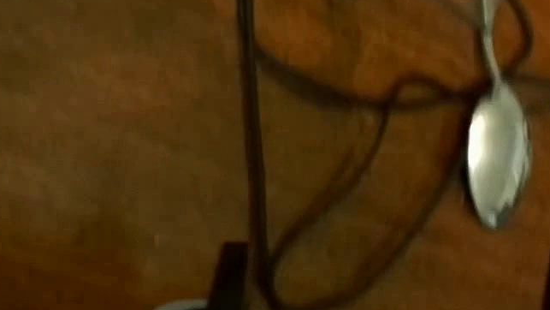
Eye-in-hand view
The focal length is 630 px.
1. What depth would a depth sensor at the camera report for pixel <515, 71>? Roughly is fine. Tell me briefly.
It's 32 cm away.
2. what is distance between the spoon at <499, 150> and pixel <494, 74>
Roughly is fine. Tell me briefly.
Around 4 cm.
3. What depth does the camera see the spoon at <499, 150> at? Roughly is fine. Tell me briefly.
About 30 cm from the camera.
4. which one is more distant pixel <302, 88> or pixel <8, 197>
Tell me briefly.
Pixel <302, 88>, by depth.
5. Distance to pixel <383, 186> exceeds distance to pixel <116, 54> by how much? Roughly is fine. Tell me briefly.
It's 4 cm deeper.
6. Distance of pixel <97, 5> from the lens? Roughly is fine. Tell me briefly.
Its depth is about 24 cm.
